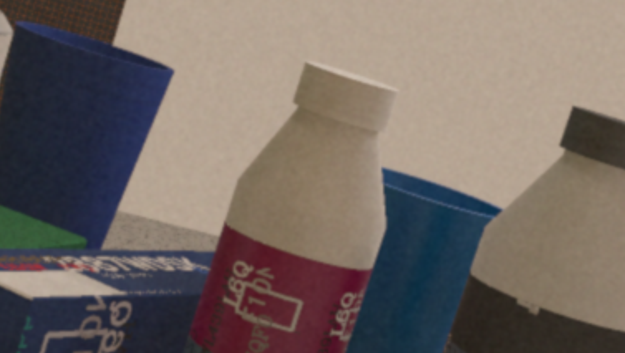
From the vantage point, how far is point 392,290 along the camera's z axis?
2.101 feet

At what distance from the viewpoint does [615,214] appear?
0.534m

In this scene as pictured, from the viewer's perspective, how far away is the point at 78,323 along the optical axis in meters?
0.576

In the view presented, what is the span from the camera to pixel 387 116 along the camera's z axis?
0.540 meters

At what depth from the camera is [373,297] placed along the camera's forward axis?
2.107 feet
